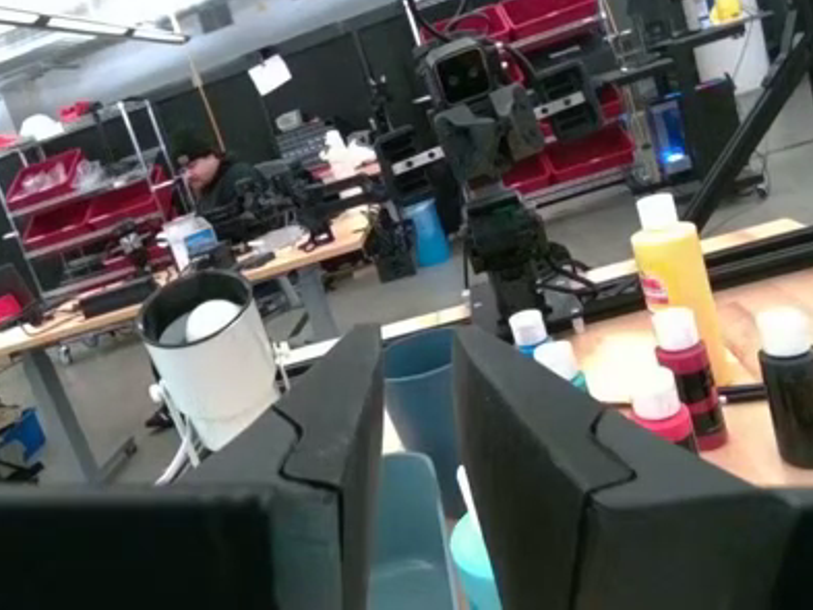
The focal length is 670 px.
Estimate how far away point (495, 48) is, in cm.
58.4
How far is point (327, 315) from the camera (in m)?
2.64
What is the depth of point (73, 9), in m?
4.38
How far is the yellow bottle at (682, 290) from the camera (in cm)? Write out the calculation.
Actual span ≈ 4.7 cm
Edge pixels: (647, 299), (709, 284)
Span in the image = √((709 - 647)² + (299 - 284)²) = 64 px
Depth = focal length × actual span / span in the image = 670 × 4.7 / 64 = 49.2 cm
